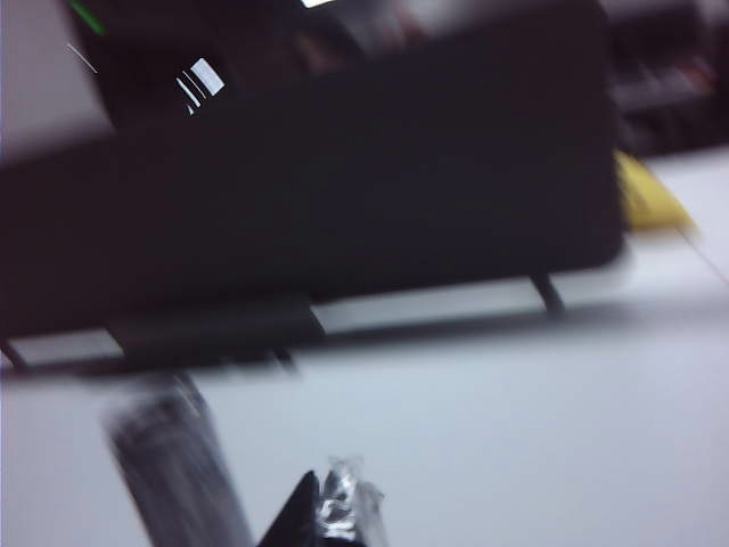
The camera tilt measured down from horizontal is 17 deg.
